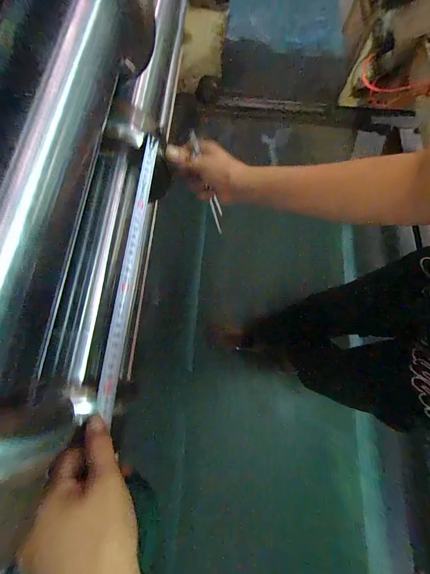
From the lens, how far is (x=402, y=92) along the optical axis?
3.703 feet

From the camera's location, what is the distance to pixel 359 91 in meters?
1.186

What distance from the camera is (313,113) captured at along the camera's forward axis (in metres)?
1.309

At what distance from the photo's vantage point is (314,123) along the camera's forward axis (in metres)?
1.333

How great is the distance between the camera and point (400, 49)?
99.2 centimetres

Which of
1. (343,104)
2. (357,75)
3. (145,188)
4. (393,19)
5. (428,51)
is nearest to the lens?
(145,188)

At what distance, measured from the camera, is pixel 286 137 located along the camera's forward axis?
4.598ft

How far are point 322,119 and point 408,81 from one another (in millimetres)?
364

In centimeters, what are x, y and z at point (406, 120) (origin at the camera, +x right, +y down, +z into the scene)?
(94.3, -81.9, 120.4)

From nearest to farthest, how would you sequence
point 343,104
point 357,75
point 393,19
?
point 393,19, point 357,75, point 343,104

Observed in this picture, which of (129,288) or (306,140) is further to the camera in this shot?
(306,140)

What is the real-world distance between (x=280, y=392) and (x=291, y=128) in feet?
4.491

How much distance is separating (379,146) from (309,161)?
0.353 m

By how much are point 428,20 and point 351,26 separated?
0.283 metres

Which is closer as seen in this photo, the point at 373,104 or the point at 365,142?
the point at 373,104

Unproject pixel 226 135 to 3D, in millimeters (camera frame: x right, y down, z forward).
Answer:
(66, -879, 1428)

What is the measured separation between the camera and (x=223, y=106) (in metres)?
1.291

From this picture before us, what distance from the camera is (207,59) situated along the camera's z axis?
1138 millimetres

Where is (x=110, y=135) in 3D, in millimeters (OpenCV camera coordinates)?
(-125, -181, 293)

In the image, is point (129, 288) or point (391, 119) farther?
point (391, 119)

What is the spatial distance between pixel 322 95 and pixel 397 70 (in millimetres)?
306

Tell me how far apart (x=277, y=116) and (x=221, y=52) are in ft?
1.299

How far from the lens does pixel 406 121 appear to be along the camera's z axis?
47.63 inches
